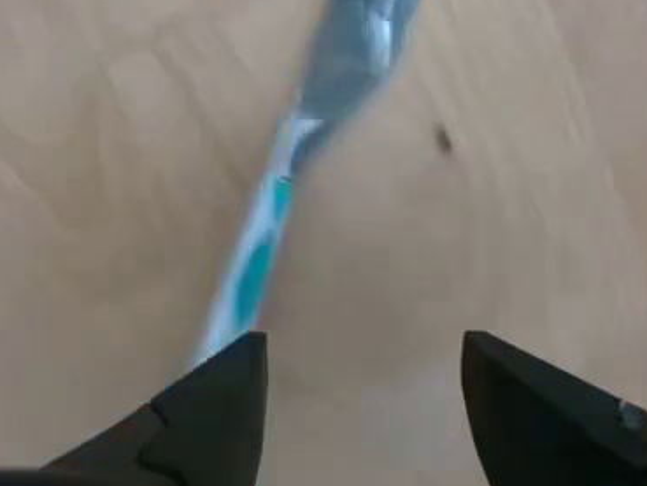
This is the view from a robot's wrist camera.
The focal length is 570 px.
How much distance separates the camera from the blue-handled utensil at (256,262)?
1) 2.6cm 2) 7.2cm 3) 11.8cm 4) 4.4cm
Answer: 3)
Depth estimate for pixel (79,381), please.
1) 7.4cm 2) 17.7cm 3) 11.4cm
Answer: 3)
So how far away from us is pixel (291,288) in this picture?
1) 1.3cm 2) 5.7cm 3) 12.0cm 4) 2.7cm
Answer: 3)
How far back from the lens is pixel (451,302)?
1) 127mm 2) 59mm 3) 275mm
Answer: 1)
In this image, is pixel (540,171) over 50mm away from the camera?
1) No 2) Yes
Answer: 2)
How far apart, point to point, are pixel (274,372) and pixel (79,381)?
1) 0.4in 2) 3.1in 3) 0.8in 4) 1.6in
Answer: 4)
